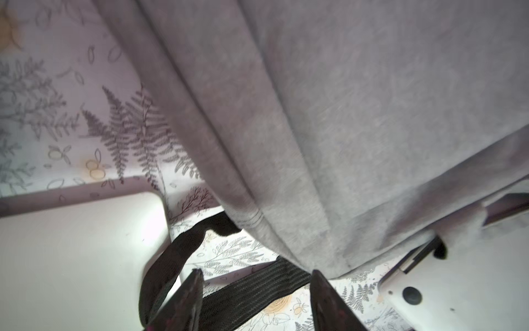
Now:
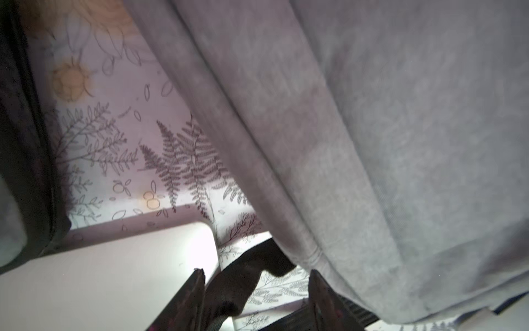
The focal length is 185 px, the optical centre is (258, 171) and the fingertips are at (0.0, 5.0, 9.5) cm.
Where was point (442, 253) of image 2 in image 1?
[358, 217]
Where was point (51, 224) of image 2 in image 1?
out of view
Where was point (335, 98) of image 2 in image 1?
[270, 75]
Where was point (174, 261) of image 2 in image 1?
[121, 231]
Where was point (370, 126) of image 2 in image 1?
[299, 102]
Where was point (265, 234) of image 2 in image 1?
[217, 208]
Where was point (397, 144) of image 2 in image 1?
[319, 120]
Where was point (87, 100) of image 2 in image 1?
[15, 53]
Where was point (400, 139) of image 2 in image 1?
[321, 116]
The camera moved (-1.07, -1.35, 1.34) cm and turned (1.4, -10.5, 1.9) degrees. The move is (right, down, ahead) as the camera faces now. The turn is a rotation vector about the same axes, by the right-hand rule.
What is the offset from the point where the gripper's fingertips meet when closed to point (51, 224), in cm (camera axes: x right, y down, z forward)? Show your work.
In image 1: out of view, so can't triangulate
Depth ≈ 10.3 cm
Right of the camera ≈ -11.5 cm
Down from the camera ≈ 2.7 cm
Offset = (right, down, depth) − fingertips = (-11.5, 2.7, 10.3) − (0.0, 5.0, 9.5) = (-11.5, -2.3, 0.8) cm
If I closed now, would that point be between the fingertips? no
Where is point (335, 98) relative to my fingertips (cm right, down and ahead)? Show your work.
In image 1: (270, 75)
Lens distortion: small
Without the rotation = (270, 75) rotated by (-1.4, 10.5, -1.9) degrees = (301, 77)
Shift in x = 301 − 335 = -34 px
Pixels from centre = 301 − 258 = 43 px
Depth = (focal length × move right − pixels from centre × move ahead) ÷ shift = (185 × (-1.07) − 43 × 1.34) ÷ (-34) = (-197.95 − 57.62) ÷ (-34) = -255.57 ÷ (-34) = 7.5 cm
Right of the camera ≈ 3.2 cm
Down from the camera ≈ -2.8 cm
Offset = (right, down, depth) − fingertips = (3.2, -2.8, 7.5) − (0.0, 5.0, 9.5) = (3.2, -7.8, -2.0) cm
If I closed now, would that point be between the fingertips? no
